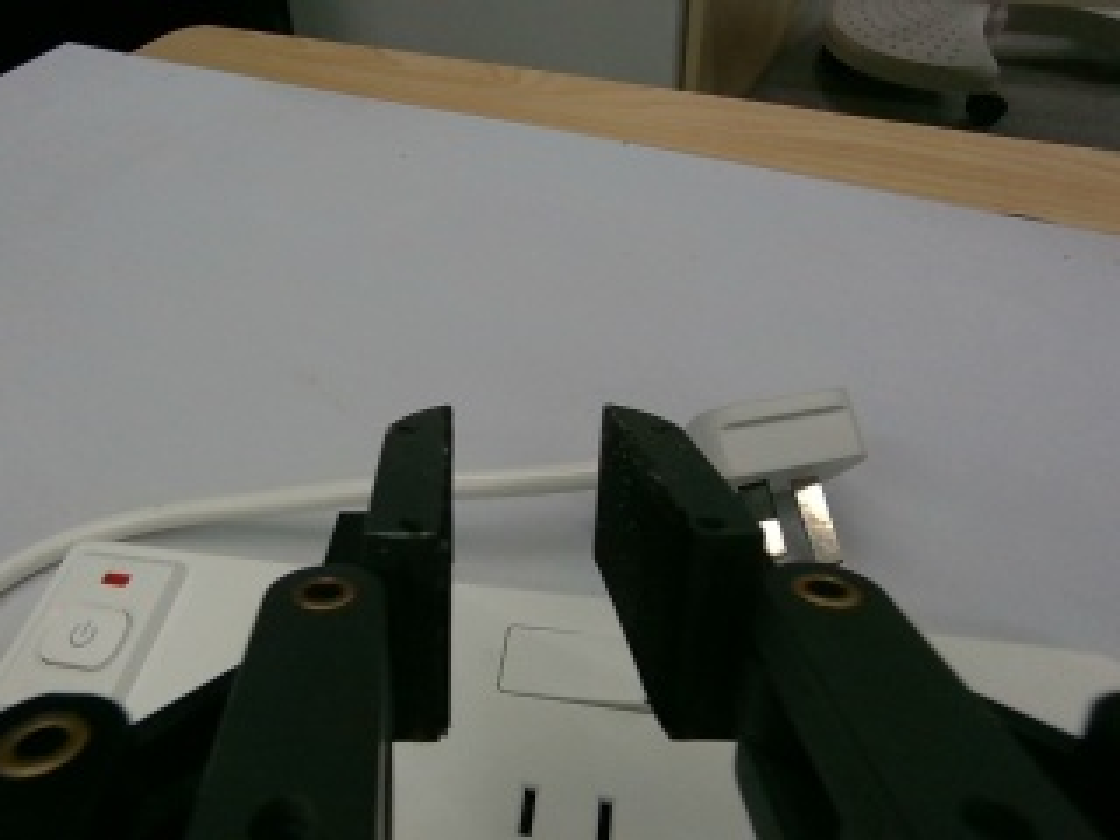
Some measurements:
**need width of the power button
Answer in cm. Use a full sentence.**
The width of the power button is 1.2 cm.

